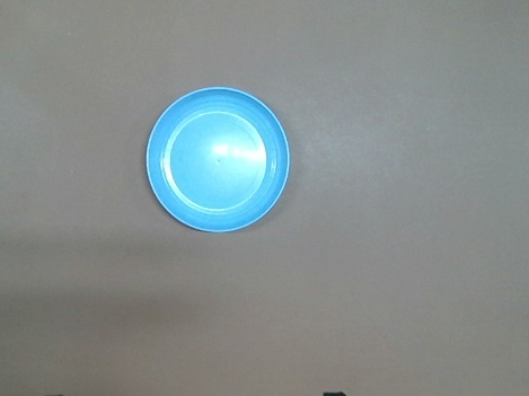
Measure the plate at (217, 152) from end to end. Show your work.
Physical size ~ 20.0 cm
Edge pixels: (218, 87), (218, 231)
Size in pixels = 231 - 87 = 144 px
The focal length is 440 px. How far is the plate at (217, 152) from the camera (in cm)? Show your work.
Depth = focal length * physical size / size in pixels = 440 * 20.0 / 144 = 61.1 cm
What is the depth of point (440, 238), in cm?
64.5
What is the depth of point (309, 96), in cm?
61.8
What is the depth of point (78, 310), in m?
0.657
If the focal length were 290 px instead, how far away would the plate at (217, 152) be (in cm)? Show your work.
Depth = focal length * physical size / size in pixels = 290 * 20.0 / 144 = 40.3 cm
